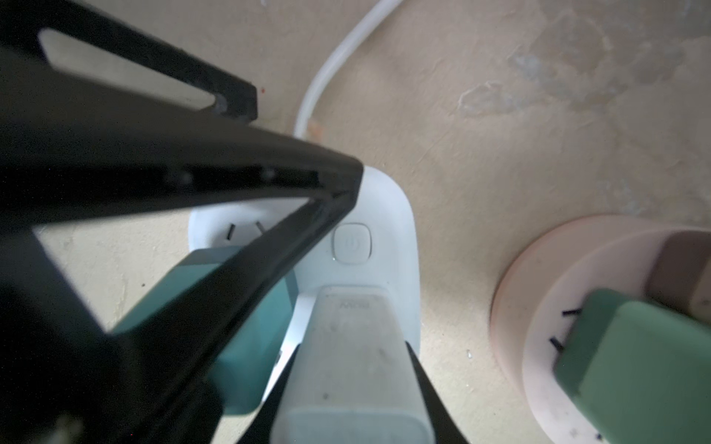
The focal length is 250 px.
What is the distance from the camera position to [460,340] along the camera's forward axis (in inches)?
5.26

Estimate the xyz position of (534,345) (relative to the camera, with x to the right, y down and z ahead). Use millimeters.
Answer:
(74, 48, 101)

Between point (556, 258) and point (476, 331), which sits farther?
point (476, 331)

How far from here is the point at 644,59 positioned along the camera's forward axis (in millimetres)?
107

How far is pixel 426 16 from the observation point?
112mm

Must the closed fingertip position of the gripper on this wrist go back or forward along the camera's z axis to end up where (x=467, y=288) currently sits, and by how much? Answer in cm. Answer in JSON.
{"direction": "forward", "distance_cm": 3.5}

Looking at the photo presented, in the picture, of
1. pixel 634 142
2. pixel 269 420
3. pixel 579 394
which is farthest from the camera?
pixel 634 142

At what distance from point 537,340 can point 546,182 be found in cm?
6.7

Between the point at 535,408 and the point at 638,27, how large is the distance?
15.7cm

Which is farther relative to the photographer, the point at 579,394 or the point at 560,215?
the point at 560,215

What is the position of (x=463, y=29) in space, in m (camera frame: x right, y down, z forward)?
(0.050, -0.079, 0.111)

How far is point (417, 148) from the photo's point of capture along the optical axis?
121 millimetres

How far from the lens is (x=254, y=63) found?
0.397 ft

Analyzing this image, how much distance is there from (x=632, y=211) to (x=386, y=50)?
0.14 m

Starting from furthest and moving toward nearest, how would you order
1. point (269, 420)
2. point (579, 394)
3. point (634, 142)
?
point (634, 142), point (579, 394), point (269, 420)

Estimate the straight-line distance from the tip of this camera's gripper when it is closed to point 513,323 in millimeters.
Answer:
74

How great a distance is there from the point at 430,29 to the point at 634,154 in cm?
10.7

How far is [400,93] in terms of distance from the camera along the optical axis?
0.12m

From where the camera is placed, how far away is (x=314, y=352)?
0.211ft

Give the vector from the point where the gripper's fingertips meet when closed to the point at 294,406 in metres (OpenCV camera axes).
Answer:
(-0.011, -0.014, -0.043)

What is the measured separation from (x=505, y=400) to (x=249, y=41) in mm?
218

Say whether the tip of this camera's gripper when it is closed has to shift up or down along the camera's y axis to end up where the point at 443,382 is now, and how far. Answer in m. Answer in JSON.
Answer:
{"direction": "down", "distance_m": 0.034}

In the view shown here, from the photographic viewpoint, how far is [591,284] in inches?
3.74

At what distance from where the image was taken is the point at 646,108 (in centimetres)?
11.0

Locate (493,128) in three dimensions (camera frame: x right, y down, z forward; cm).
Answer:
(6.6, -3.9, 11.6)

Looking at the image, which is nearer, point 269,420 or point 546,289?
point 269,420

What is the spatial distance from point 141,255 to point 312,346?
13.4 cm
